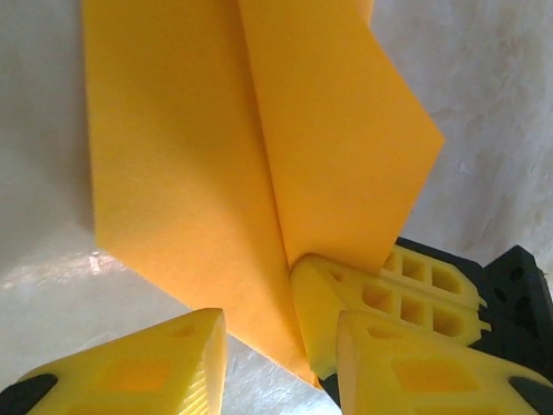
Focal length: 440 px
Are you pointing at the thin orange-yellow paper sheet @ x=259, y=136 closely enough that the miss is under 40 mm? True or false? True
Determine if the end effector, advanced 42 mm along its pointing direction, would still be short of the thin orange-yellow paper sheet @ x=259, y=136. True or false? True
